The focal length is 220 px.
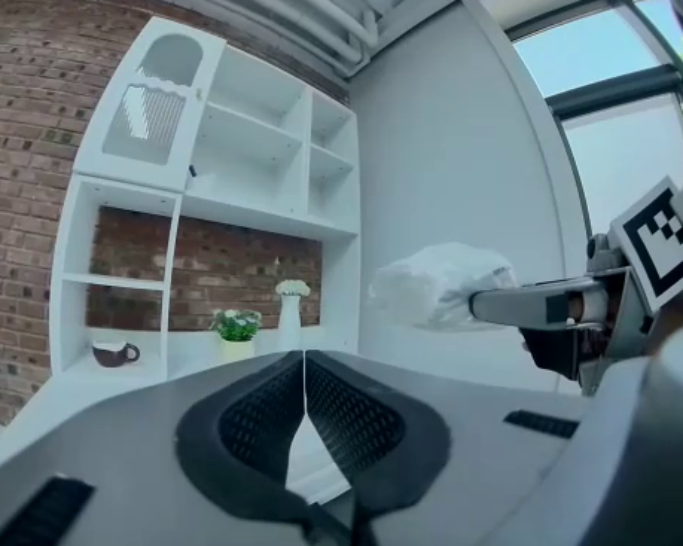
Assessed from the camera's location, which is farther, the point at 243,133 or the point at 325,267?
the point at 325,267

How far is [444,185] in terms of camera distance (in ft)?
3.352

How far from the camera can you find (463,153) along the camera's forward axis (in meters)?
0.942

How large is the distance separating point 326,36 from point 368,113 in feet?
1.882

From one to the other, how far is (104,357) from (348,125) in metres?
1.315

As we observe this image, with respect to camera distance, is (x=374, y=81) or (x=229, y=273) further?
(x=374, y=81)

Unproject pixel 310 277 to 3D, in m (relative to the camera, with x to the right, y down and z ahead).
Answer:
(-0.161, 0.025, 1.160)

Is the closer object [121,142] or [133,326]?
[121,142]

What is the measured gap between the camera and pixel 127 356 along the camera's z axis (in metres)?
0.431

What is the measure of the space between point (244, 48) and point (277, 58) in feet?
0.754

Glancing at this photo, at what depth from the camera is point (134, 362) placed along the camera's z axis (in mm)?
459

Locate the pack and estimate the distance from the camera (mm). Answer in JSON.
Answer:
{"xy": [439, 283], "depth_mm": 176}

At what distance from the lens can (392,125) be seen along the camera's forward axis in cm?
120.3

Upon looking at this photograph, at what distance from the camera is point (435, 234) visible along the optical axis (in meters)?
1.062

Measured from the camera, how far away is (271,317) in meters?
0.999

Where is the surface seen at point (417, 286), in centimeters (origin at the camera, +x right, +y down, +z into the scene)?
(6.3, 1.2, 18.8)

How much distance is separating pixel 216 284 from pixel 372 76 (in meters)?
1.721

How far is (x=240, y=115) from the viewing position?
0.572m
